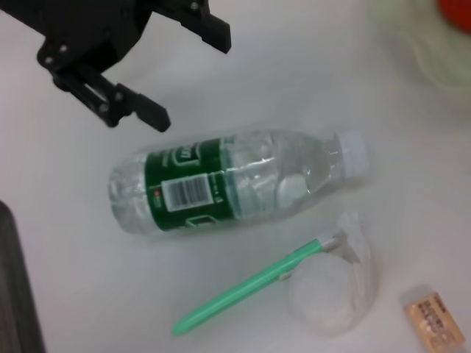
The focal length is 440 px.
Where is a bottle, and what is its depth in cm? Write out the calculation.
Position in the image: (255, 174)
Edge pixels: (110, 195), (366, 159)
Size in the image = sqrt((366 - 110)^2 + (195 - 159)^2) = 259 px
Real size ≈ 17.2 cm
Distance from the camera = focal length * real size / size in the image = 440 * 17.2 / 259 = 29.2 cm
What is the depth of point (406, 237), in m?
0.300
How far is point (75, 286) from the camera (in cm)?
33.6
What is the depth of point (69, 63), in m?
0.222
